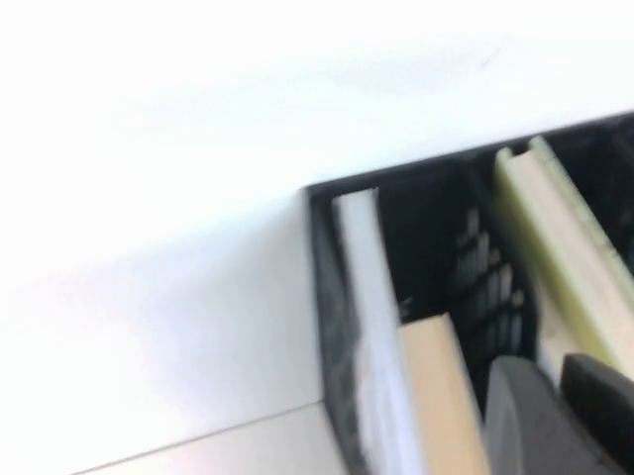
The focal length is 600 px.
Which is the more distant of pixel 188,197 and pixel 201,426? Pixel 201,426
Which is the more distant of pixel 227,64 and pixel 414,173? Pixel 414,173
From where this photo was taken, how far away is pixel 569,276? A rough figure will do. 26 cm
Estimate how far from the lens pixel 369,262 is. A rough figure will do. 28 cm
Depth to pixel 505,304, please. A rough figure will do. 30 cm
